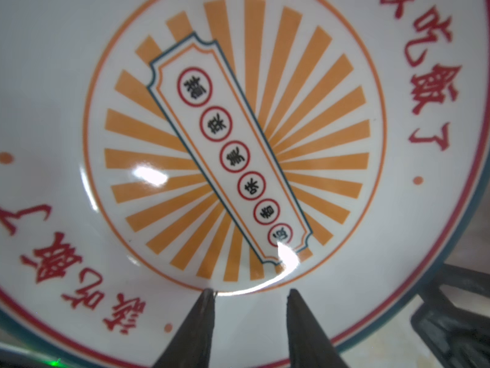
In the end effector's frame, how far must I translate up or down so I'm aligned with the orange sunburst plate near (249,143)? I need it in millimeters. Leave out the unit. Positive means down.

-63

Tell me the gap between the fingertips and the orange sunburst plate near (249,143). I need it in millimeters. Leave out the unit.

67

